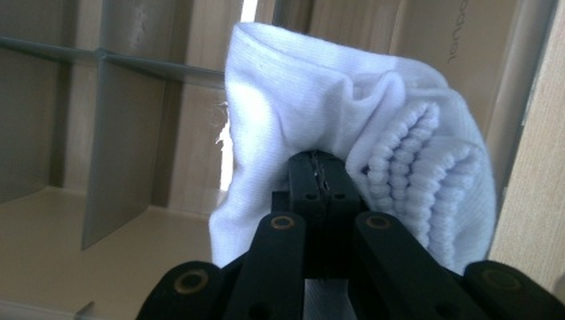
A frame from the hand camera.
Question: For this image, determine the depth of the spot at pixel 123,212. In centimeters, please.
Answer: about 13.1 cm

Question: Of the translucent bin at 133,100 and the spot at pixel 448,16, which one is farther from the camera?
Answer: the translucent bin at 133,100

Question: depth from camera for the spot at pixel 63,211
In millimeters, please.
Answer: about 137 mm

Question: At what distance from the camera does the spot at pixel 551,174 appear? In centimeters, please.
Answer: about 14.6 cm

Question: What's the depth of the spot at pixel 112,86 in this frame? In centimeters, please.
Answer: about 10.7 cm

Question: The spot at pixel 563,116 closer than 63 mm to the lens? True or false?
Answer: false

